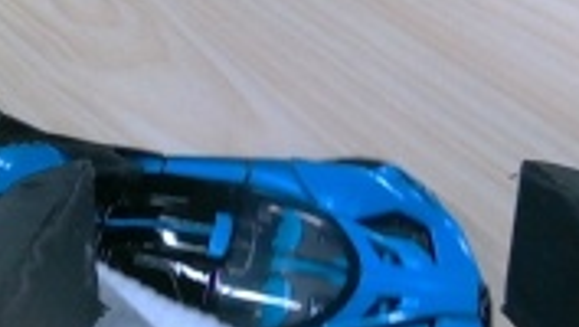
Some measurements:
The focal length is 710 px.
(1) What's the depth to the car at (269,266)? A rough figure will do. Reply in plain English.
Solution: Maybe 169mm.
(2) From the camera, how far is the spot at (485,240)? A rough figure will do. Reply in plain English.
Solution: Around 198mm.
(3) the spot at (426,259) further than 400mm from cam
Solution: no
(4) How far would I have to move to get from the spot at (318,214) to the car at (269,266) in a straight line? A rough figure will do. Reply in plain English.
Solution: It's about 20mm.
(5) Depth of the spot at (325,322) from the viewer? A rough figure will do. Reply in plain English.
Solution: 161mm, roughly.
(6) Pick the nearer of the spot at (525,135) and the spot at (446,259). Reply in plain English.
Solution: the spot at (446,259)
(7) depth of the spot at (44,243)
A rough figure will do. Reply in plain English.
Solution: Estimated at 74mm.
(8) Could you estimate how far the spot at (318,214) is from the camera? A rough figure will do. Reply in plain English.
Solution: Looks like 179mm.
